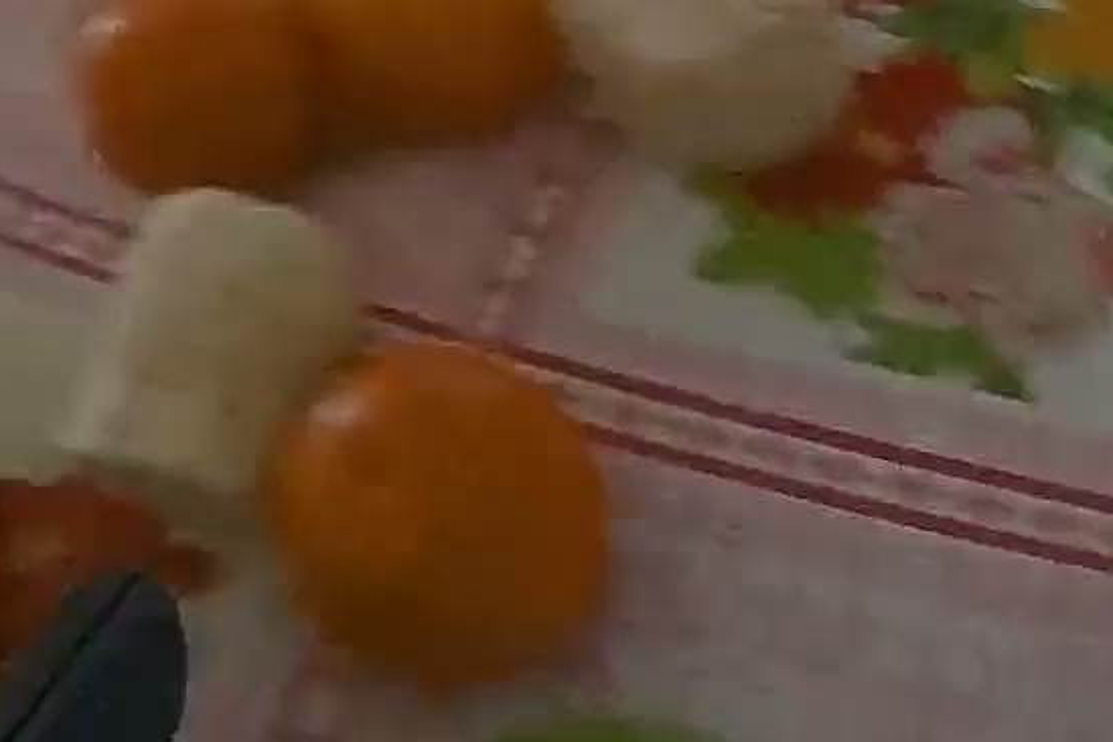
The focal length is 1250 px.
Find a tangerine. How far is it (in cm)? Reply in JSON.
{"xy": [432, 489], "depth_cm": 13.1}
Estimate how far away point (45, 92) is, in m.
0.199
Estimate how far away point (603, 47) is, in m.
0.176
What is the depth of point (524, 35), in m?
0.180
